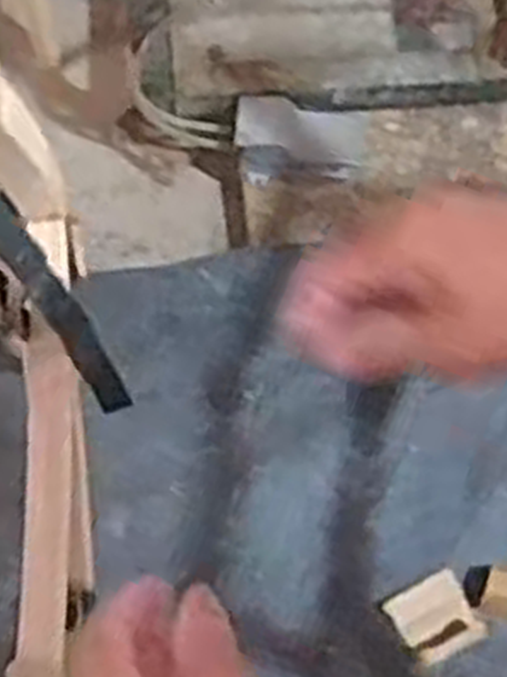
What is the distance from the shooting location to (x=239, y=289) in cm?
147.9

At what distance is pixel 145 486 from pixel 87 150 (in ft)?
1.568

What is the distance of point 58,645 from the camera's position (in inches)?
30.30

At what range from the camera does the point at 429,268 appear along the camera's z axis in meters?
0.518

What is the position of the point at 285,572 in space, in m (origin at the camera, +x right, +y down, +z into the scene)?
(0.036, 0.274, 1.430)

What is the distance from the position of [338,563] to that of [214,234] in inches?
19.79

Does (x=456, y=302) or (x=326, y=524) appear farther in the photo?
(x=326, y=524)

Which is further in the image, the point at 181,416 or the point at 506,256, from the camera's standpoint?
the point at 181,416

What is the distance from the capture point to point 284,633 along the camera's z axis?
140.5 cm

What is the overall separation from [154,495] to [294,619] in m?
0.215

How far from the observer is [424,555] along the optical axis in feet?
4.743

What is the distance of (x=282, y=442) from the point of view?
1.473m

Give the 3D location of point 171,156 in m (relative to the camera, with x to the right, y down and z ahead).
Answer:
(-0.109, -0.244, 1.576)

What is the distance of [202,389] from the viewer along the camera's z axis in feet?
4.921

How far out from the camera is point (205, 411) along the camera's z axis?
149.1 cm

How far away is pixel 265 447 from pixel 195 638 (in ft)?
3.230

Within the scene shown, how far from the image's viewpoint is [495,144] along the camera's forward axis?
1591mm

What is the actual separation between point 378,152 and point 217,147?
0.215 m

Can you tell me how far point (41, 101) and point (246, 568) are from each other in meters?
0.681

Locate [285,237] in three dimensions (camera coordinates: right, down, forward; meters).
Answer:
(0.041, -0.129, 1.527)
